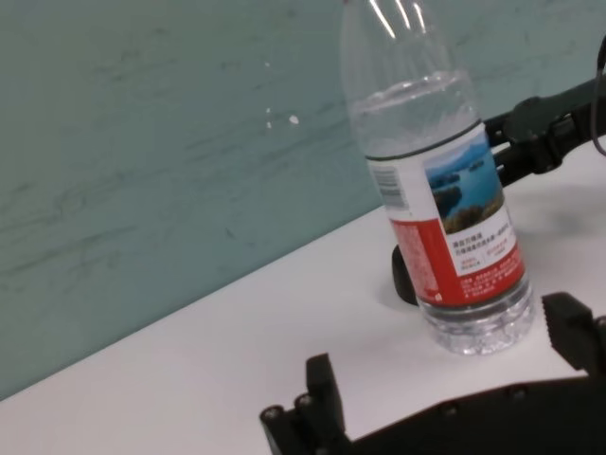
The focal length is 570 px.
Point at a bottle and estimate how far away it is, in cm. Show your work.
Position in the image: (418, 125)
Endpoints: (379, 188), (491, 154)
Size in the image = √((491 − 379)² + (188 − 154)²) = 117 px
Actual size ≈ 5.8 cm
Depth = focal length × actual size / size in the image = 570 × 5.8 / 117 = 28.3 cm
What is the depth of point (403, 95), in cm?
27.1
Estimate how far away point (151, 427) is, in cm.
37.9
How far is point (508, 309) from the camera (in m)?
0.31
